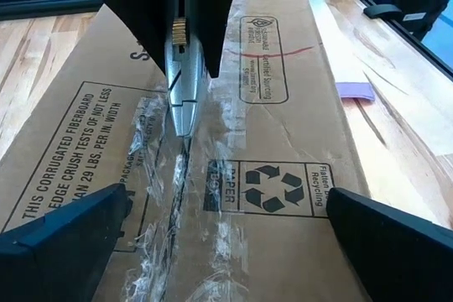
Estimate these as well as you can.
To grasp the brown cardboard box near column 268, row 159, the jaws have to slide right.
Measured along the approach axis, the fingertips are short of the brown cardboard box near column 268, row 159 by 0.9 inches.
